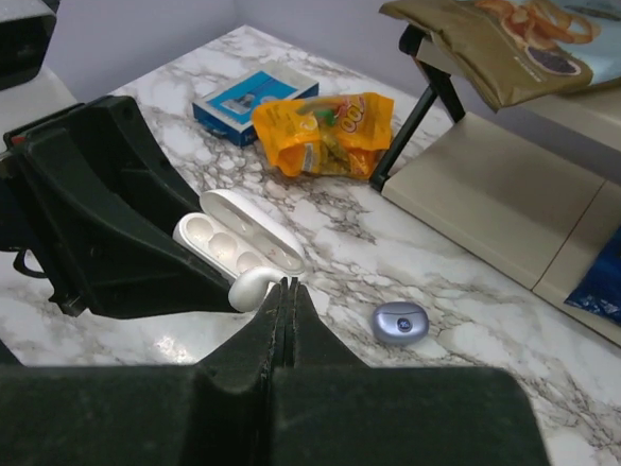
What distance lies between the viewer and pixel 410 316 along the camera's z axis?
17.83 inches

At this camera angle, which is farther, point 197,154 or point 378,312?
point 197,154

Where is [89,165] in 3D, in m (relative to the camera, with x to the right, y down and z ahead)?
(-0.113, -0.035, 0.211)

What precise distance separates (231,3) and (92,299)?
875mm

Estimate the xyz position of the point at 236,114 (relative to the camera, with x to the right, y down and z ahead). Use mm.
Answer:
(-118, -188, 662)

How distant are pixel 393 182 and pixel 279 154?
16.2 centimetres

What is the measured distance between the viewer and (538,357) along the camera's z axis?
18.08 inches

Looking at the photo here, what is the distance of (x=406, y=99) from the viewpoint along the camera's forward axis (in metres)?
0.765

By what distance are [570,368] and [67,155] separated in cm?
51.0

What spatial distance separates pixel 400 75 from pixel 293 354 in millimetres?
773

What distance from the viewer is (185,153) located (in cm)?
64.4

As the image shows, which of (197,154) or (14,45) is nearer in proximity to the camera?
(14,45)

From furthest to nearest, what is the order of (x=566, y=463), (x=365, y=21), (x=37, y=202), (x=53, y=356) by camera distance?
(x=365, y=21)
(x=53, y=356)
(x=566, y=463)
(x=37, y=202)

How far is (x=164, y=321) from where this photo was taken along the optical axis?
0.468 m

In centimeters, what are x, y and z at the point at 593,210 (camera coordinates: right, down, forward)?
(38.8, -3.1, 56.9)

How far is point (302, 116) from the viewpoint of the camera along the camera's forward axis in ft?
1.949

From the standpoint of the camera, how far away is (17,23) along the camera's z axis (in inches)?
6.29

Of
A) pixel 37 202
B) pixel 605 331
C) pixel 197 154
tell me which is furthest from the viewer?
pixel 197 154

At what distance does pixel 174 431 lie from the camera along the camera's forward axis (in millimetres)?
34

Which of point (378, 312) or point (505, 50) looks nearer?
point (505, 50)

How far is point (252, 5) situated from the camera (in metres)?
0.886

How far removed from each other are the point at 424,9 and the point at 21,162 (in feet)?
1.196

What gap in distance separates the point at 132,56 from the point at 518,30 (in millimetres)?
677
